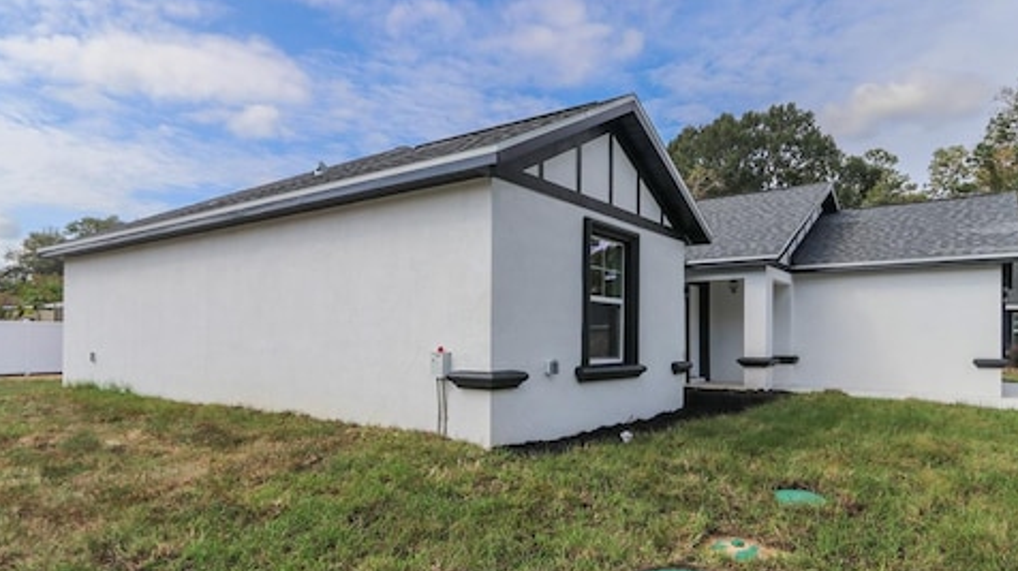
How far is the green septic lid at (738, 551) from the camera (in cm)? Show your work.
Edge pixels: (711, 545), (759, 552)
Actual size ≈ 31.0 cm
Apparent size = √((759 - 711)² + (552 - 545)²) = 49 px
Focal length ≈ 560 px
Depth = focal length × actual size / apparent size = 560 × 31.0 / 49 = 354.3 cm
